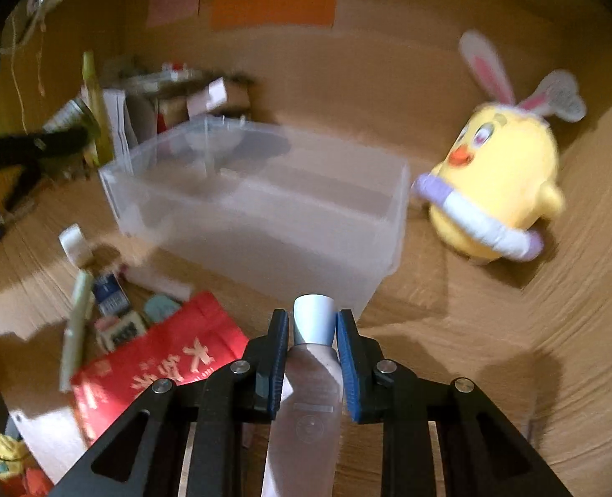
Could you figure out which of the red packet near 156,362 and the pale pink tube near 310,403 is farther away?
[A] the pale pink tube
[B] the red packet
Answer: [B] the red packet
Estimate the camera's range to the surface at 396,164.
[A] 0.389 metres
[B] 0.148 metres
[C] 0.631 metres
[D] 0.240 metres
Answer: [D] 0.240 metres
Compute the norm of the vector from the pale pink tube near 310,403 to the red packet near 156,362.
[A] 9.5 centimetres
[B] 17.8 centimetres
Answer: [A] 9.5 centimetres
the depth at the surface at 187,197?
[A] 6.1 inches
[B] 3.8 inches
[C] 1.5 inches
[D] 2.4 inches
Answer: [A] 6.1 inches
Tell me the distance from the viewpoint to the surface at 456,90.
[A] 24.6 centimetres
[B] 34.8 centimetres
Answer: [A] 24.6 centimetres
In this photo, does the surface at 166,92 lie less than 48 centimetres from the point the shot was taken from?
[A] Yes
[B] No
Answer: [A] Yes
